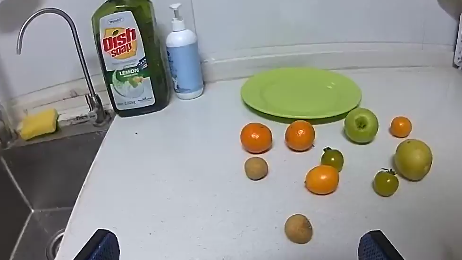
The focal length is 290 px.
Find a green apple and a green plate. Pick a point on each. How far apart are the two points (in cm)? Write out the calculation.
Green apple: at (361, 124), depth: about 37.5 cm
Green plate: at (282, 92), depth: about 53.7 cm
Gap across the image: about 11.3 cm
Depth gap = 53.7 - 37.5 = 16.2 cm
Total distance = sqrt(gap across the image^2 + depth gap^2) = sqrt(11.3^2 + 16.2^2) = 19.8 cm
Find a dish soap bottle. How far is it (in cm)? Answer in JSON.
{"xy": [130, 55], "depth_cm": 45.7}
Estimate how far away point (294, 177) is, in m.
0.348
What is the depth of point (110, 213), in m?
0.319
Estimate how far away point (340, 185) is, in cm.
32.7
